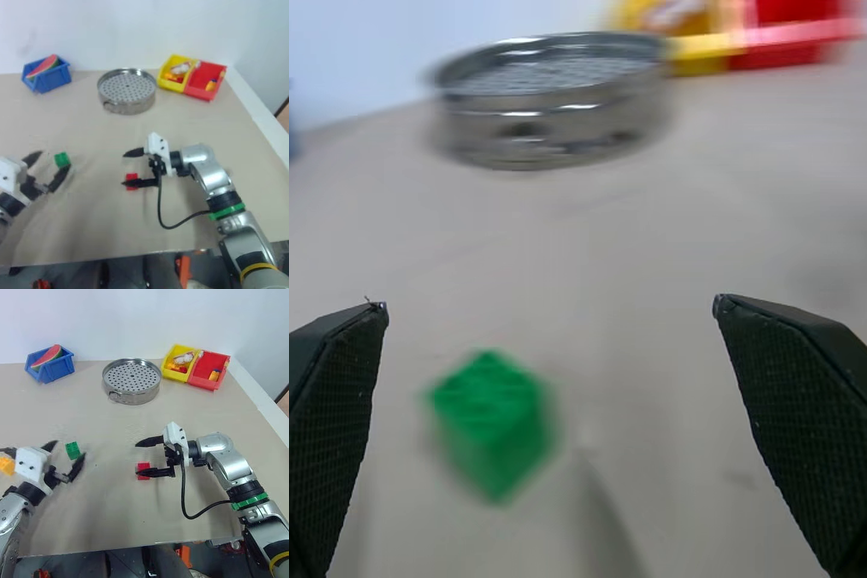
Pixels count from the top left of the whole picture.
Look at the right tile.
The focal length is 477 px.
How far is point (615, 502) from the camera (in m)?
0.145
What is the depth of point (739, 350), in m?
0.093
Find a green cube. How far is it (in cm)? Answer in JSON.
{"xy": [490, 419], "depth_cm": 13.5}
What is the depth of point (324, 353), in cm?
7.1
